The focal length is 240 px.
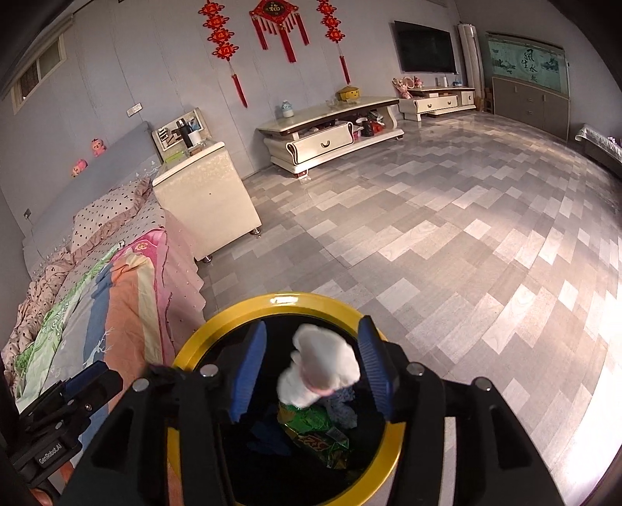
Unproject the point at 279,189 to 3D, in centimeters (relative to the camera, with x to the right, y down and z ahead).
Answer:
(-25.6, -60.9, 185.3)

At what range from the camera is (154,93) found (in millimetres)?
1399

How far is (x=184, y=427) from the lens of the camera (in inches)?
1.83

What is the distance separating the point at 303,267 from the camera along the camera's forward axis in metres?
1.125

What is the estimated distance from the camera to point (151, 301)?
0.456 m

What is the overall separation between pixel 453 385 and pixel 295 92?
271.5 centimetres

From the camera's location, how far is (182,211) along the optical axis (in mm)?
1133

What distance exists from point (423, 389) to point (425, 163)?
1965mm

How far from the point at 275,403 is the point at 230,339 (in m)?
0.175

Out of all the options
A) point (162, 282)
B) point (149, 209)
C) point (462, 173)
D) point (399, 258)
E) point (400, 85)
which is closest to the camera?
point (162, 282)

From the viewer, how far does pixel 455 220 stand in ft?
3.534

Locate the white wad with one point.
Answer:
(319, 366)

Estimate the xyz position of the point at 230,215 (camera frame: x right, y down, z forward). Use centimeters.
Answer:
(-45.8, -28.1, 128.4)

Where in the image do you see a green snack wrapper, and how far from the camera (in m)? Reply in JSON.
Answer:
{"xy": [315, 432], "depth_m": 0.329}

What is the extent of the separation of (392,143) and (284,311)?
7.733 ft

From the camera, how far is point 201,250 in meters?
1.305

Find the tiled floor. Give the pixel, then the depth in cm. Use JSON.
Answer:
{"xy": [447, 253], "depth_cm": 94.4}

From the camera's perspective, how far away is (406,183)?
144.0 centimetres

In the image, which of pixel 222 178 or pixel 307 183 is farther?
pixel 307 183

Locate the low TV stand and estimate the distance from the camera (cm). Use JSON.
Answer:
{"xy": [331, 140], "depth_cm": 182.6}

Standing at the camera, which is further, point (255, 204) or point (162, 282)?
point (255, 204)
